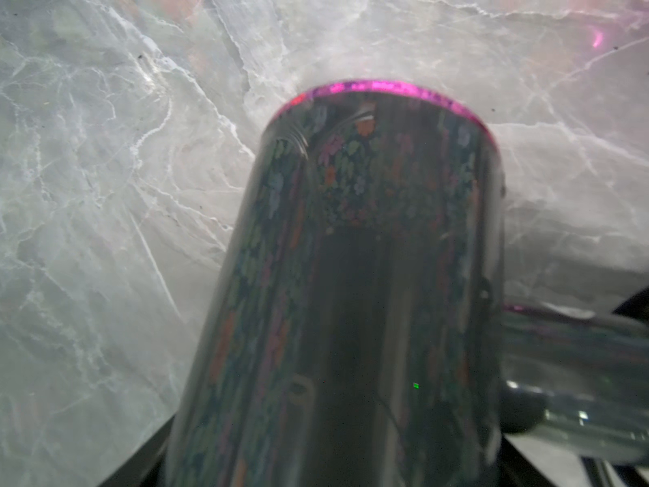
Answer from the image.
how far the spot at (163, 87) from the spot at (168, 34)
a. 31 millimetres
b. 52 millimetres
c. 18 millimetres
b
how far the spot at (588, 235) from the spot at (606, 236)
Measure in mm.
7 millimetres
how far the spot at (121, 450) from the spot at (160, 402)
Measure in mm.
21 millimetres
